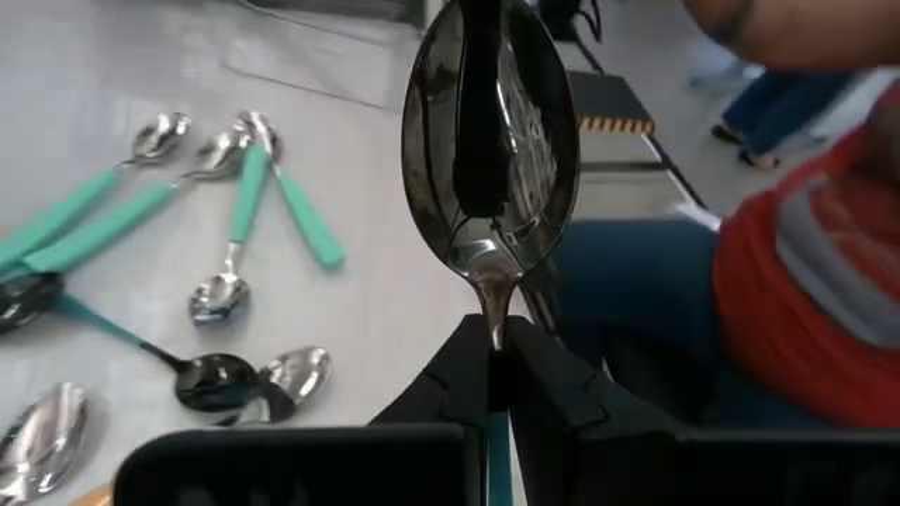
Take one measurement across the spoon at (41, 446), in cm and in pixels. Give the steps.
Actual size ≈ 4.0 cm
Edges: (11, 427), (69, 464)
Size in pixels = √((69 - 11)² + (464 - 427)²) = 69 px
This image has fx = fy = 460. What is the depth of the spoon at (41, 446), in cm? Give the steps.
Depth = focal length × actual size / size in pixels = 460 × 4.0 / 69 = 26.7 cm
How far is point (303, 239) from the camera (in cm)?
38.6
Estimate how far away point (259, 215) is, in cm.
38.9
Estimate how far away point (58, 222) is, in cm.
33.1
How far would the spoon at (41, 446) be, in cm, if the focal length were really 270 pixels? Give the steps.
Depth = focal length × actual size / size in pixels = 270 × 4.0 / 69 = 15.7 cm
